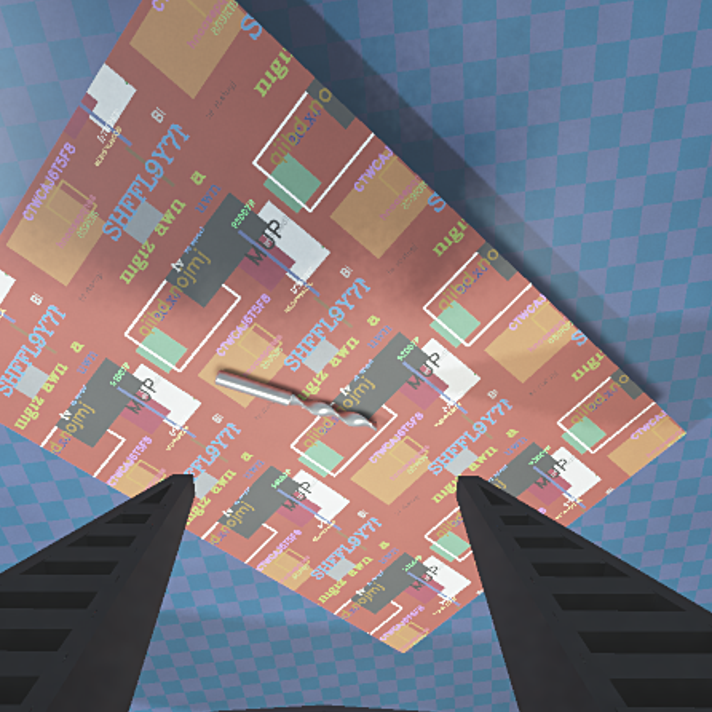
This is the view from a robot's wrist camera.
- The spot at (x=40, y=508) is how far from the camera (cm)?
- about 20.8 centimetres
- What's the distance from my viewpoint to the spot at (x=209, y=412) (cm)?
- about 17.4 centimetres
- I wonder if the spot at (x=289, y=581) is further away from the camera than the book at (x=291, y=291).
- yes
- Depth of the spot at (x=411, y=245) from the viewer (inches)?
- about 6.1 inches
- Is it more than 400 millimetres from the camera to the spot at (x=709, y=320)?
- no
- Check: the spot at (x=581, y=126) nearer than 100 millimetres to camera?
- no
